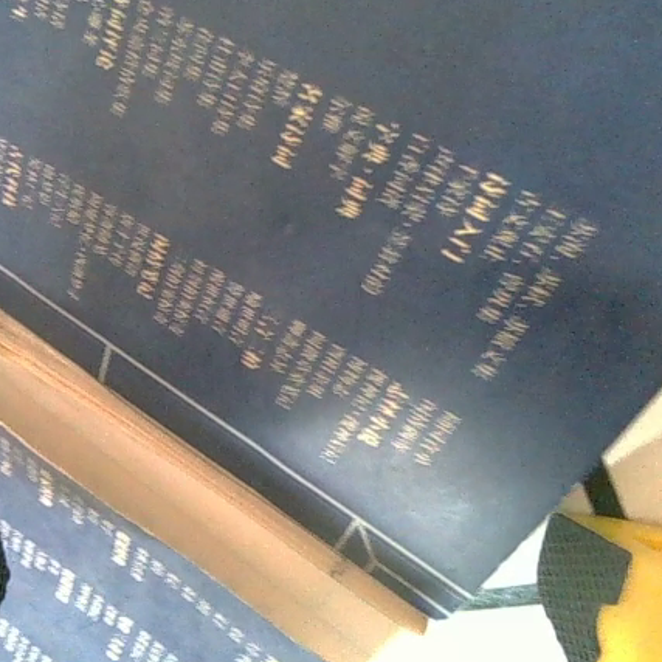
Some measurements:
Operator: How far above or below the gripper's pointing line does the navy book near <275, 220> sit in the in-hand camera, in inches?
Robot: Up: 1.9 inches.
Operator: Looking down the gripper's axis, how far ahead of the tips is the navy book near <275, 220>, in inches?
Robot: 0.4 inches.
